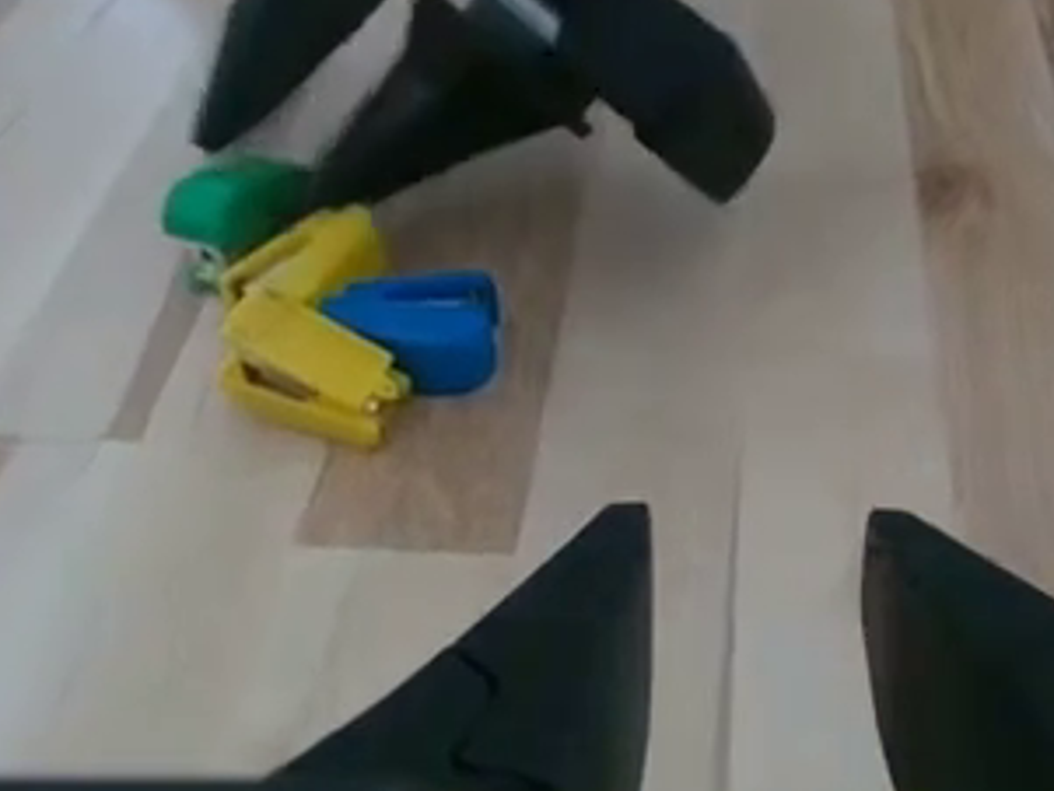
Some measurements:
Prompt: Teleop here, how wide is the yellow stapler located at (313,376) so I can set the jaws? [cm] Leave out the unit.
Response: 2.7

